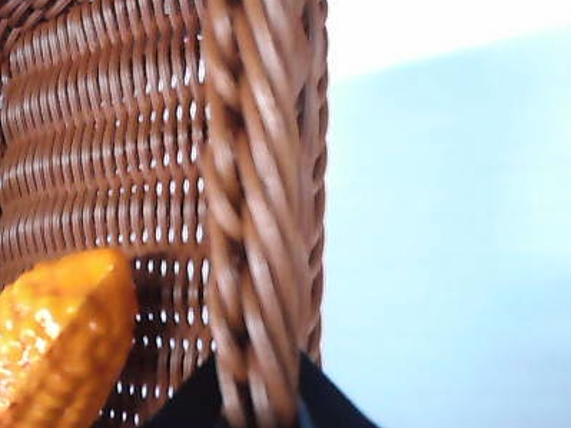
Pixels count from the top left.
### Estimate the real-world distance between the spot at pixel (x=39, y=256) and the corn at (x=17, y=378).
Roughly 69 mm.

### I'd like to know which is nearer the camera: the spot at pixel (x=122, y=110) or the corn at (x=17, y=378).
The corn at (x=17, y=378).

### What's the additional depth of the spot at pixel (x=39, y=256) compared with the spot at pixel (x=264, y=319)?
Roughly 114 mm.

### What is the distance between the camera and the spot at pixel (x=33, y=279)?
Roughly 170 mm.

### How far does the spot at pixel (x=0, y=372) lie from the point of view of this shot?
Roughly 156 mm.

